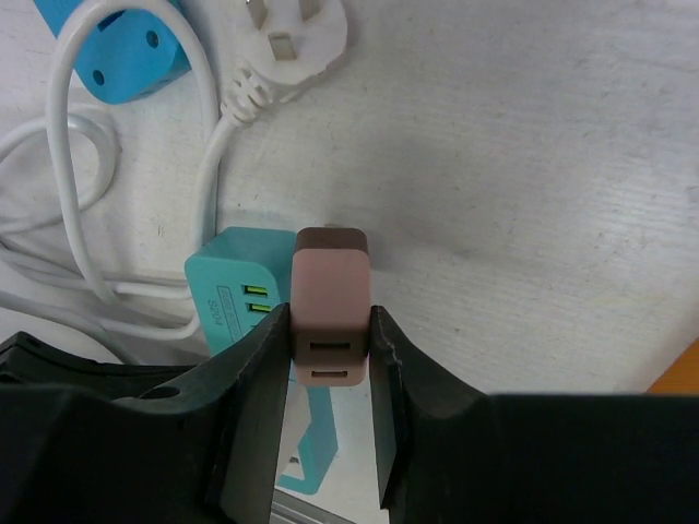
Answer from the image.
Question: Suppose the blue plug at <132, 55> gets flicked horizontally so it crosses the whole picture before leaving. Does it go right or left?
Answer: Right.

Question: Suppose a robot labels objects in order along a horizontal pass, and the blue plug at <132, 55> gets an earlier label than the pink plug at <331, 273>. Did it start at the left or right?
Answer: Left.

Question: Which side of centre would the teal power strip appear on in a copy of this photo wrongly mirrored left-to-right once, left or right?
Answer: Right.

